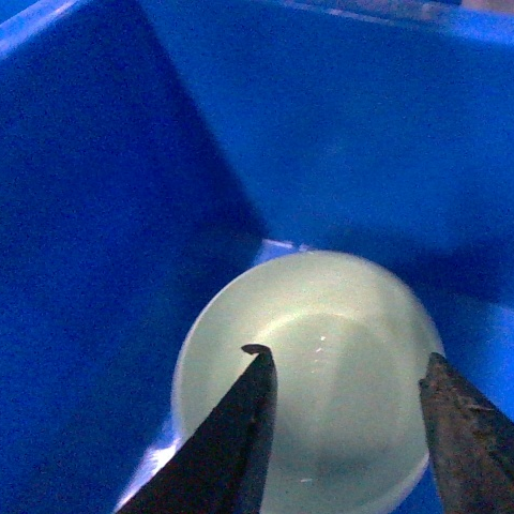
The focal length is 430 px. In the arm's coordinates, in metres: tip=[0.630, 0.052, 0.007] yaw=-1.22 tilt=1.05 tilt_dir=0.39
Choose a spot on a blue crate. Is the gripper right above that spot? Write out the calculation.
Blue crate: pixel (341, 102)
Where the gripper would land: (343, 444)
Gap right in the image ≈ 0.001 m
Gap up in the image ≈ 0.140 m
Image right, in the arm's axes = (cos(yaw), sin(yaw)) = (cos(-1.22), sin(-1.22)) = (0.344, -0.939)
Image up, in the arm's axes = (-sin(yaw), cos(yaw)) = (0.939, 0.344)
Move = gap right × image right + gap up × image up = 0.001 × (0.344, -0.939) + 0.140 × (0.939, 0.344) = (0.132, 0.047) m
Goal = tip + move = (0.630, 0.052) + (0.132, 0.047) = (0.762, 0.099) m
Length of the move = √(0.132² + 0.047²) = 0.140 m
Lined up (within 0.02 m)? 0.140 ≥ 0.02, so no
